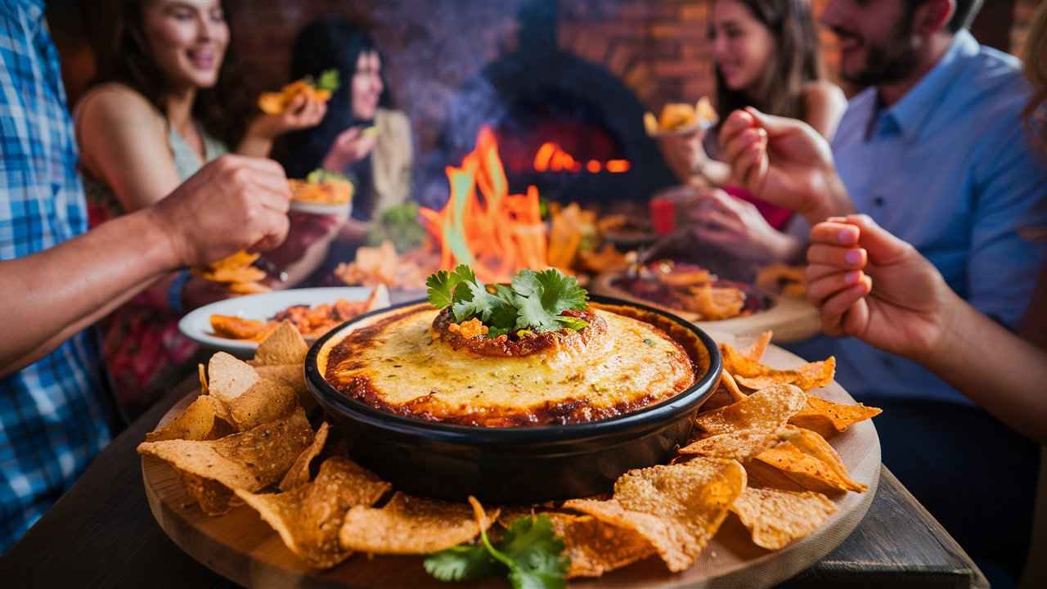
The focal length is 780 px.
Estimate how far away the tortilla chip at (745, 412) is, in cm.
42.5
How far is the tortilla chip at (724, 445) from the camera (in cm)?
39.5
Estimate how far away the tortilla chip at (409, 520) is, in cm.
33.4
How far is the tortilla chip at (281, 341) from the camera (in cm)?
50.3
